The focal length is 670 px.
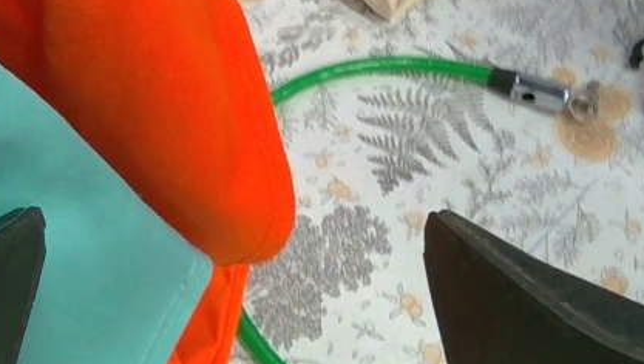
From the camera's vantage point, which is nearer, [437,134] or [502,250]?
[502,250]

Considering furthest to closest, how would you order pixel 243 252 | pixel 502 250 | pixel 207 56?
pixel 243 252
pixel 207 56
pixel 502 250

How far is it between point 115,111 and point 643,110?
49.0cm

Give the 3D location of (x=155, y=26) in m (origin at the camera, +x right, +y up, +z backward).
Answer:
(-0.037, 0.035, -0.144)

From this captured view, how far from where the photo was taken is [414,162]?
1.662 feet

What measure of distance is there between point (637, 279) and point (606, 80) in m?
0.169

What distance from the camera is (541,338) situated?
9.9cm

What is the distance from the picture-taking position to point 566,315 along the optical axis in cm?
9.3

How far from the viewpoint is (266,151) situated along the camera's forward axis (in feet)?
0.746

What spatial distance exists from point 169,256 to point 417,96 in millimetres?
379

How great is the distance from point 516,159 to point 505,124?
0.106 ft

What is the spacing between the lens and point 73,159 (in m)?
0.140

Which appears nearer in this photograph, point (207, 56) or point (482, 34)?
point (207, 56)

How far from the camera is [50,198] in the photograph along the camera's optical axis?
0.465 ft

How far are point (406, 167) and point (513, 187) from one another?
7.7 centimetres

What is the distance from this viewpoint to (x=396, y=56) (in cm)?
55.0

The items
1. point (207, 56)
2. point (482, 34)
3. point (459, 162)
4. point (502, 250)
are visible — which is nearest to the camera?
point (502, 250)

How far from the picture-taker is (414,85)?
543mm

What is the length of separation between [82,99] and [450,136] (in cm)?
40.4

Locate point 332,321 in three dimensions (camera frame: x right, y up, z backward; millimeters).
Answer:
(5, -90, -443)

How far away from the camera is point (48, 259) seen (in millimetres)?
150

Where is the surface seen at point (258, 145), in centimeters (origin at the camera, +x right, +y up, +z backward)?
(-2.2, 1.2, -22.1)
